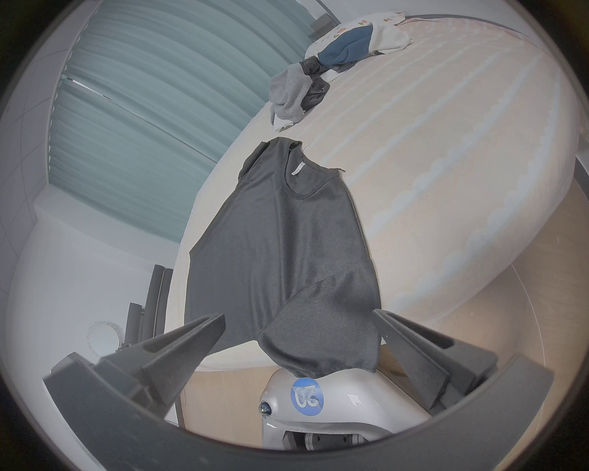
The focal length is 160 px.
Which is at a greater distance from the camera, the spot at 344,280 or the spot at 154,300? The spot at 154,300 is the farther one.
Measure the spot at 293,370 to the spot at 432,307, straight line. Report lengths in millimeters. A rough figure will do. Close to 183 millimeters.
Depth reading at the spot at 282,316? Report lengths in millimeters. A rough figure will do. About 189 millimeters.
